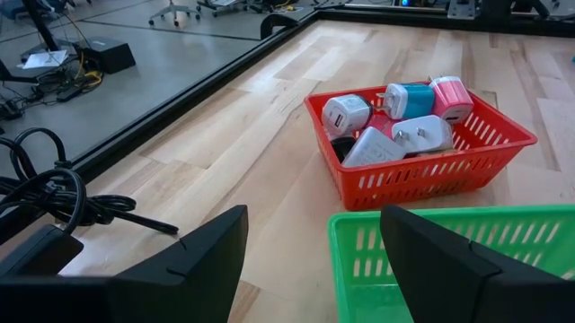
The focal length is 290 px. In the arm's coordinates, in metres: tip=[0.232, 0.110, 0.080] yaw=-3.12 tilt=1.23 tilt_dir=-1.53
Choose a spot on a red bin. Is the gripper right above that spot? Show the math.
Red bin: pixel (422, 143)
Spot straight below the gripper: below the image
Error right in the image ~ 0.094 m
Error up in the image ~ 0.119 m
Image right, in the arm's axes = (cos(yaw), sin(yaw)) = (cos(-3.12), sin(-3.12)) = (-1.000, -0.022)
Image up, in the arm's axes = (-sin(yaw), cos(yaw)) = (0.022, -1.000)
Move = error right * image right + error up * image up = 0.094 * (-1.000, -0.022) + 0.119 * (0.022, -1.000) = (-0.091, -0.121) m
Goal = tip + move = (0.232, 0.110) + (-0.091, -0.121) = (0.141, -0.011) m
Length of the move = sqrt((-0.091)**2 + (-0.121)**2) = 0.151 m
Lined up (within 0.02 m)? 0.151 >= 0.02, so no
